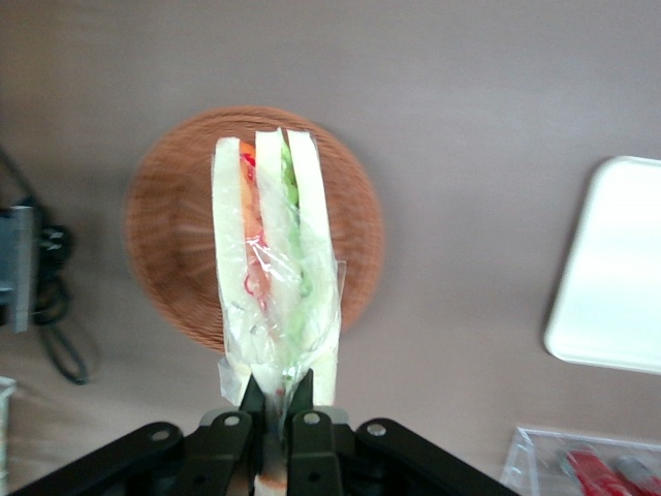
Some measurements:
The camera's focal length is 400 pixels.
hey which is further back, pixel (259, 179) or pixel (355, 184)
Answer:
pixel (355, 184)
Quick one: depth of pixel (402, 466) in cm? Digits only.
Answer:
9.4
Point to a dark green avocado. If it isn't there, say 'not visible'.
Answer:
not visible
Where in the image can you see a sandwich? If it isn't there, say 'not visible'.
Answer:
(276, 289)
